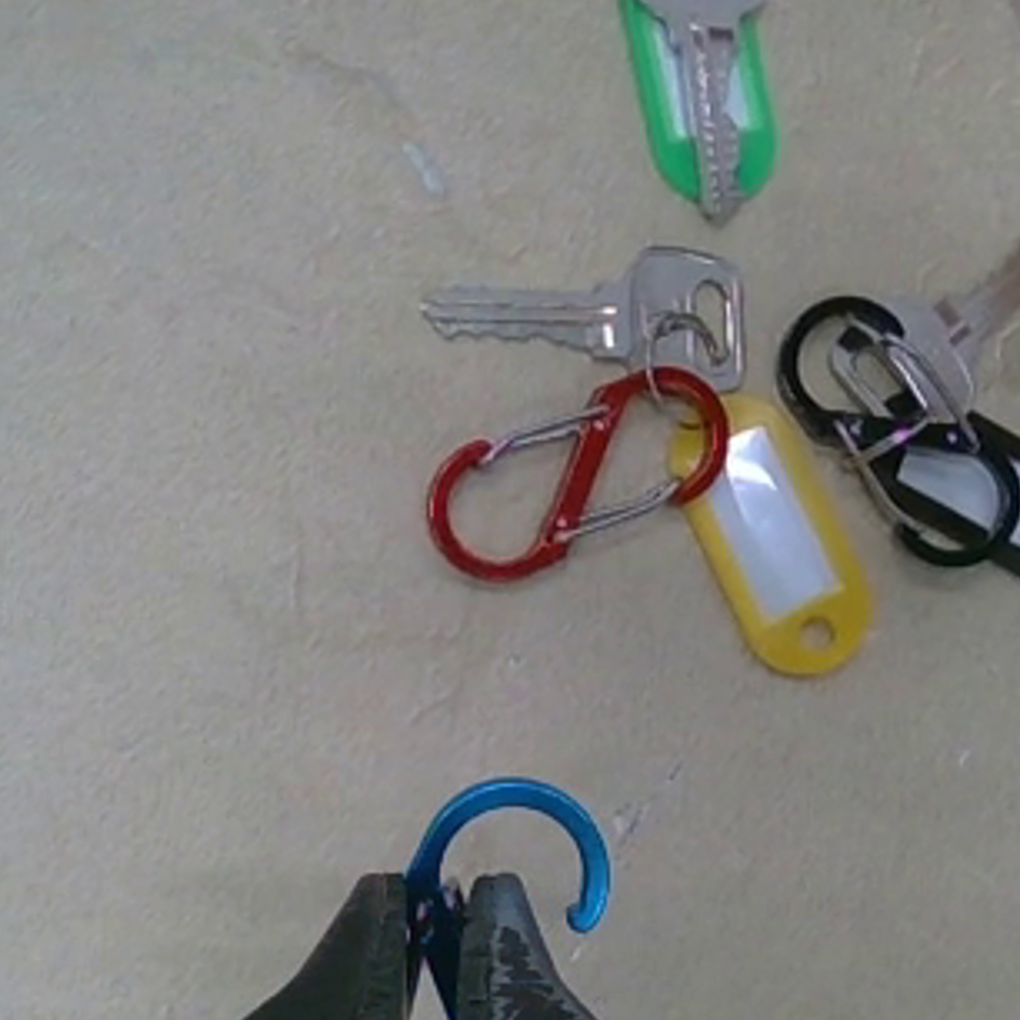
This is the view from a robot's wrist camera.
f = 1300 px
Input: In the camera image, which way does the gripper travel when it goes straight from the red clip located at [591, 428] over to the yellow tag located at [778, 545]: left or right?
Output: right
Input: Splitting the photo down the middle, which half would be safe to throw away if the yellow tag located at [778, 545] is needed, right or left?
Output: left
